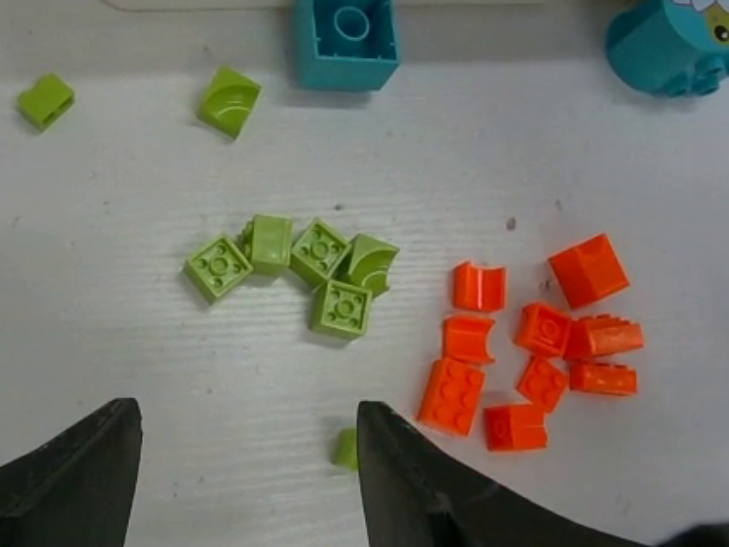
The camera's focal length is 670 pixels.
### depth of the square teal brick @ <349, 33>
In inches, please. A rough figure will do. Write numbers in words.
nine inches

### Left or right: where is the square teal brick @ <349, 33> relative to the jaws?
right

